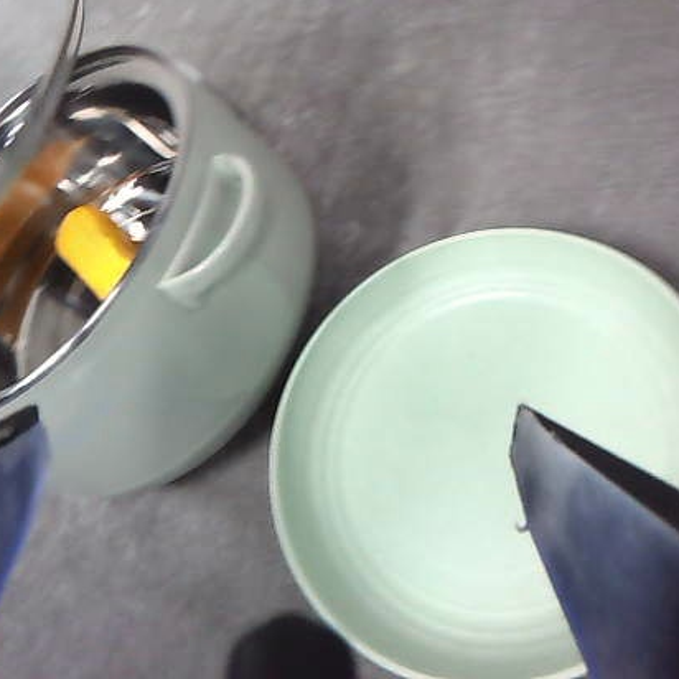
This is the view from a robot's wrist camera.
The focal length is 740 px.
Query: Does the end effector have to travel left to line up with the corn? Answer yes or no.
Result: Yes
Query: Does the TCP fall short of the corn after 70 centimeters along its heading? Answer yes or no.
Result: No
